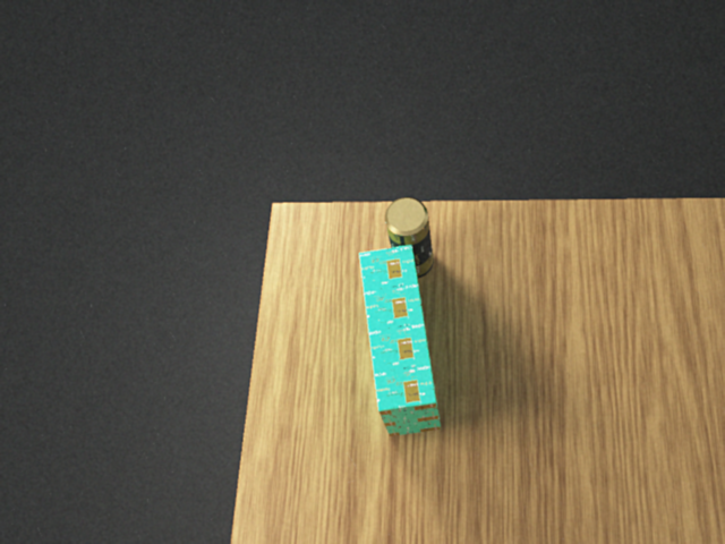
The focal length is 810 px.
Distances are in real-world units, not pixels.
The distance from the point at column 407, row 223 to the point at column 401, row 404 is 22 centimeters.
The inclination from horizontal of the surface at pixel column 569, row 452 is 0 degrees.
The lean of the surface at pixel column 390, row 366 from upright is 90 degrees.
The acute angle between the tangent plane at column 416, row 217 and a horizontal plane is 0 degrees.
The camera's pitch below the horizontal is 64 degrees.
